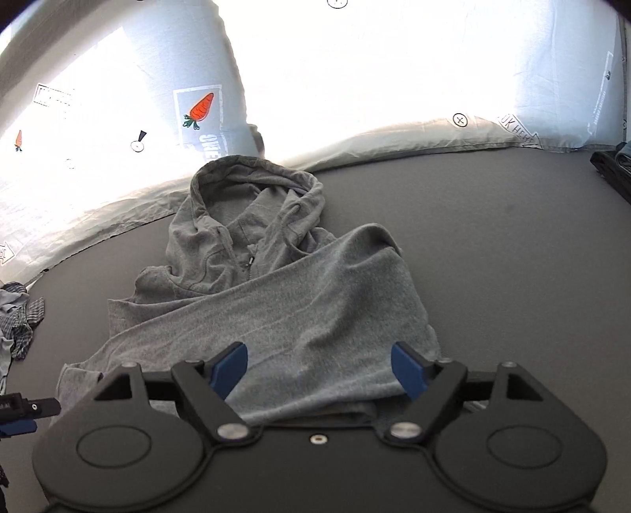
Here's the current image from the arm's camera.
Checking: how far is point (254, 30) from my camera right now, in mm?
308 millimetres
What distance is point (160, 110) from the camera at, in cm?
37.8 centimetres
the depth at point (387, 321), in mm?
230 millimetres
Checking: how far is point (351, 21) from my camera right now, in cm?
30.8 centimetres
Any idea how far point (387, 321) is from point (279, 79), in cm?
37.9 centimetres
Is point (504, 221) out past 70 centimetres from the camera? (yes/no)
no
